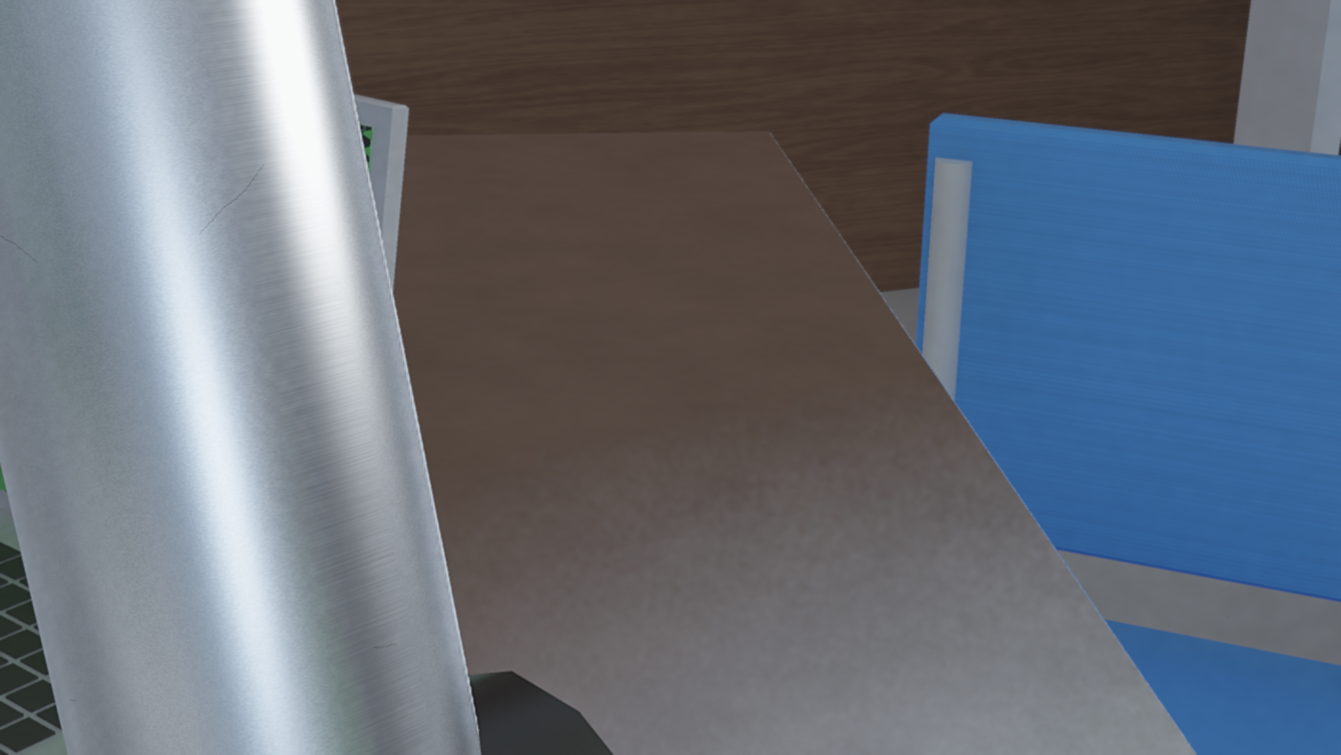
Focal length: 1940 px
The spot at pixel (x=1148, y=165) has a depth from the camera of 1386 millimeters.
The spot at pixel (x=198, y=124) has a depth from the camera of 316 millimeters.
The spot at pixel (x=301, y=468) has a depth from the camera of 327 millimeters.
